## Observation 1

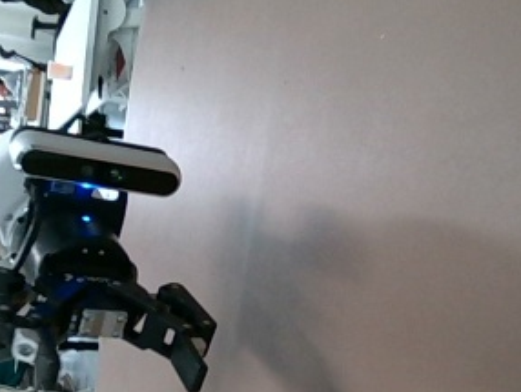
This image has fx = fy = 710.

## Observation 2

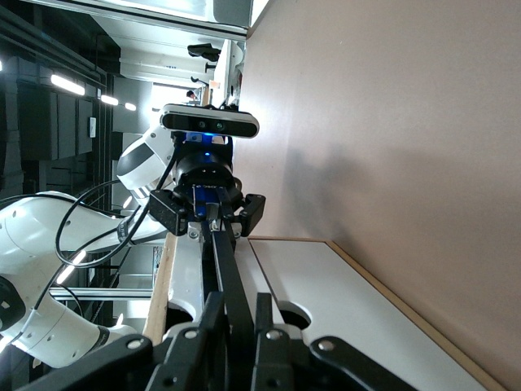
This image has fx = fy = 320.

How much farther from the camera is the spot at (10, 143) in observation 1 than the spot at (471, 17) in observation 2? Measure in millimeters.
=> 247 mm
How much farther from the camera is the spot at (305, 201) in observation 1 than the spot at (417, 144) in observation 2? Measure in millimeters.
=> 289 mm
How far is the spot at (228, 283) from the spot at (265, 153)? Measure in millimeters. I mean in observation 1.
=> approx. 132 mm
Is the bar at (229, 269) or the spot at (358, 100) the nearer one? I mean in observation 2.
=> the bar at (229, 269)
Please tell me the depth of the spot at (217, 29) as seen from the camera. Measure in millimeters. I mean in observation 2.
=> approx. 1165 mm
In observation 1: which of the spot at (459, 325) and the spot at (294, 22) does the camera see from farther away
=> the spot at (294, 22)
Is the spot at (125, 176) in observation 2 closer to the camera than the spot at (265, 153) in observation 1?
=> yes
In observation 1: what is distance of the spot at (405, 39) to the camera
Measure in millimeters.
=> approx. 455 mm
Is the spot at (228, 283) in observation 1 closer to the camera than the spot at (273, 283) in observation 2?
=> no
